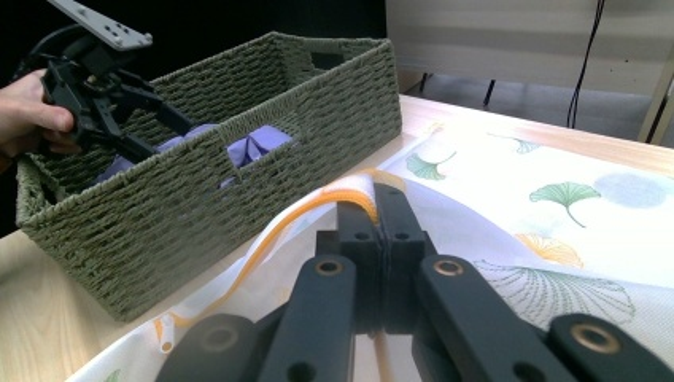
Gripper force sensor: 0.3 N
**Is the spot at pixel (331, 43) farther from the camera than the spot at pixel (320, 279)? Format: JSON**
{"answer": true}

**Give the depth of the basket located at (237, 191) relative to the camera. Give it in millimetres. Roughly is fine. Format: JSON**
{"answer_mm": 325}

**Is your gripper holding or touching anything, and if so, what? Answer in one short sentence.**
It is pinching the orange-trimmed edge of a white sheet-like material.

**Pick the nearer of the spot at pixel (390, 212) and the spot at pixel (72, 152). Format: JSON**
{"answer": "spot at pixel (390, 212)"}

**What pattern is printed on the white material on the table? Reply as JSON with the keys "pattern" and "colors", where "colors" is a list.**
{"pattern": "fan-shaped leaves", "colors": ["green", "orange"]}

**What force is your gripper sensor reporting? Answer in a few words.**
0.3 N

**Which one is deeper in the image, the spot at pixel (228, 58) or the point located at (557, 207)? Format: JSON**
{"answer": "spot at pixel (228, 58)"}

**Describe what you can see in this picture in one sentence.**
A black gripper pinches the orange-trimmed edge of a white, leaf-patterned material on a light wooden table, while a hand holds another black gripper over a green woven basket with purple fabric in it.

